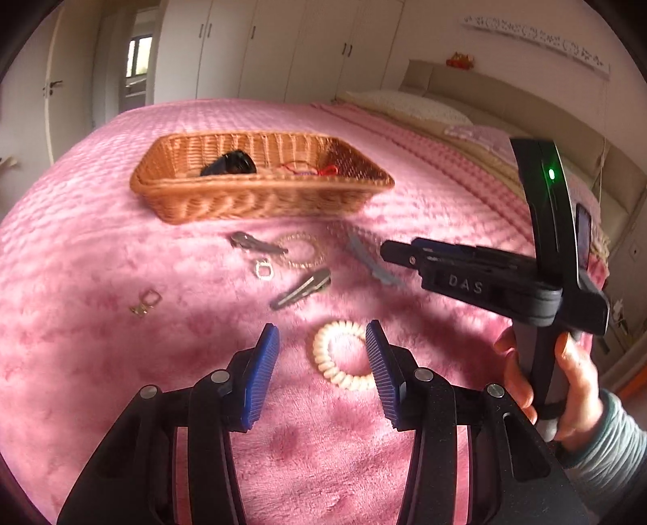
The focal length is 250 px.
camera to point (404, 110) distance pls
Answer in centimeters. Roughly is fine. 101 cm
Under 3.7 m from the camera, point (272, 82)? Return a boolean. true
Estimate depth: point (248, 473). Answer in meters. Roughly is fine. 0.09 m
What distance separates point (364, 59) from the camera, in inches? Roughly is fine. 67 in
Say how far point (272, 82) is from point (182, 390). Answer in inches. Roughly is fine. 88 in
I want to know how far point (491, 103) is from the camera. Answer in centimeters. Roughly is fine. 101 cm
